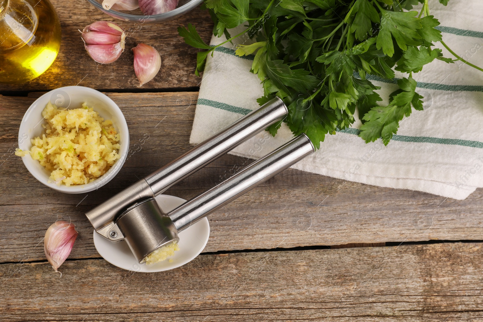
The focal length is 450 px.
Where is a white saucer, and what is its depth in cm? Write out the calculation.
Pixel: (180, 257)
Endpoints: (103, 257), (209, 231)
Size in pixels = √((209 - 103)² + (257 - 231)²) = 109 px
Actual size ≈ 8.1 cm
Distance from the camera = focal length × actual size / size in pixels = 450 × 8.1 / 109 = 33.4 cm
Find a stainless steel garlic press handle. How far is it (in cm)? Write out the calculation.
Pixel: (185, 165)
Endpoints: (91, 223), (284, 104)
Size in pixels = √((284 - 91)² + (223 - 104)²) = 227 px
Actual size ≈ 15.8 cm
Distance from the camera = focal length × actual size / size in pixels = 450 × 15.8 / 227 = 31.3 cm
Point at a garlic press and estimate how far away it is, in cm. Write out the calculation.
Pixel: (166, 227)
Endpoints: (105, 236), (304, 134)
Size in pixels = √((304 - 105)² + (236 - 134)²) = 224 px
Actual size ≈ 15.5 cm
Distance from the camera = focal length × actual size / size in pixels = 450 × 15.5 / 224 = 31.1 cm
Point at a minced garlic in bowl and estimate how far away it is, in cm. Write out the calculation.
Pixel: (75, 145)
Endpoints: (17, 149), (118, 148)
Size in pixels = √((118 - 17)² + (149 - 148)²) = 101 px
Actual size ≈ 7.0 cm
Distance from the camera = focal length × actual size / size in pixels = 450 × 7.0 / 101 = 31.2 cm
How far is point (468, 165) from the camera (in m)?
0.35
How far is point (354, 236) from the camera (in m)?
0.37
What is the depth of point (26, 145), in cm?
30.9
